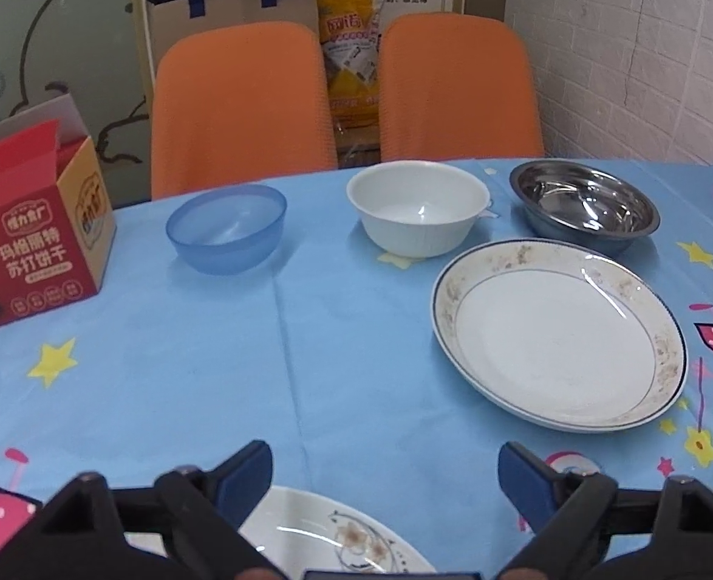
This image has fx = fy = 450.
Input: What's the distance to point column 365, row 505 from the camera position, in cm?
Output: roughly 20.6 cm
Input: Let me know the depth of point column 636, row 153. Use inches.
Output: roughly 31.5 in
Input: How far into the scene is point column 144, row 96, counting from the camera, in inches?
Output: roughly 48.4 in
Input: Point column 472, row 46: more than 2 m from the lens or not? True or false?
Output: false
